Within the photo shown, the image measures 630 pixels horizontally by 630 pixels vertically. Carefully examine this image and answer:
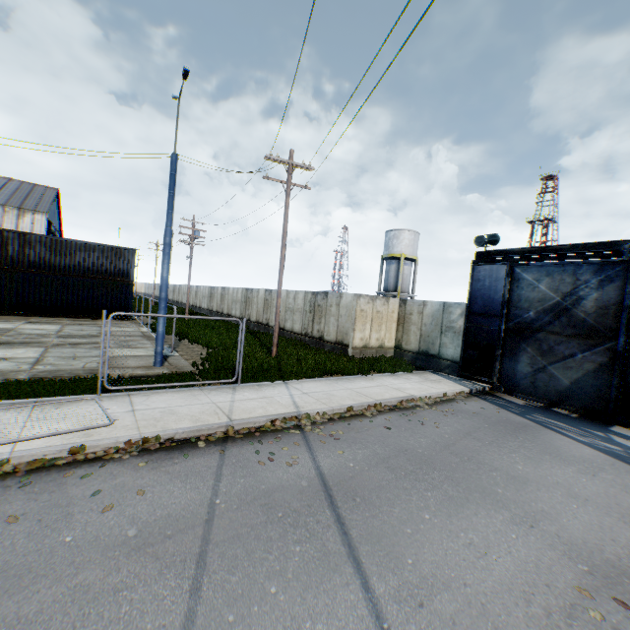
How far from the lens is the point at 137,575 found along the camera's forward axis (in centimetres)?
344

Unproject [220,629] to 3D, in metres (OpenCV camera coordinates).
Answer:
(-0.89, 2.96, 2.97)

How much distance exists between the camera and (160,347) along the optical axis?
458 inches

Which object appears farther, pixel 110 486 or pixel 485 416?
pixel 485 416

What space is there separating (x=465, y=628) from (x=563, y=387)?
11.8 metres

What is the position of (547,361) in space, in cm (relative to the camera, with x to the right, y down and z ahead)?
(915, 184, 1238)

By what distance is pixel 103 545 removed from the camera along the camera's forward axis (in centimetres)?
378

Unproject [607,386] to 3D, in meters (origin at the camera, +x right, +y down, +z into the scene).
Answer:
(10.20, 2.49, 10.97)

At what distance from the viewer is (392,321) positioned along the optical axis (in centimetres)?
1838

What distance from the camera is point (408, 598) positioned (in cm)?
347

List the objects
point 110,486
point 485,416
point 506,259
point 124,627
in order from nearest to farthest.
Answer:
1. point 124,627
2. point 110,486
3. point 485,416
4. point 506,259

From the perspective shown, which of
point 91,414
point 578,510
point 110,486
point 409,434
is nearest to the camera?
point 110,486

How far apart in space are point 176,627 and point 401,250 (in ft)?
124

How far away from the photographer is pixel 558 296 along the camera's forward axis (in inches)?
480

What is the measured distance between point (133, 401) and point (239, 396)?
270cm

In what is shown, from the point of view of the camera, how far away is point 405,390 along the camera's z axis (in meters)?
11.8

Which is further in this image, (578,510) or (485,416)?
(485,416)

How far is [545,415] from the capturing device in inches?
431

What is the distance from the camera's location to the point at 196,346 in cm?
1780

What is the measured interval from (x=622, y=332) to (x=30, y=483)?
52.7ft

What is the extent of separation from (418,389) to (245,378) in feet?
21.5

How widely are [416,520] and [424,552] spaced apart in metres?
0.64
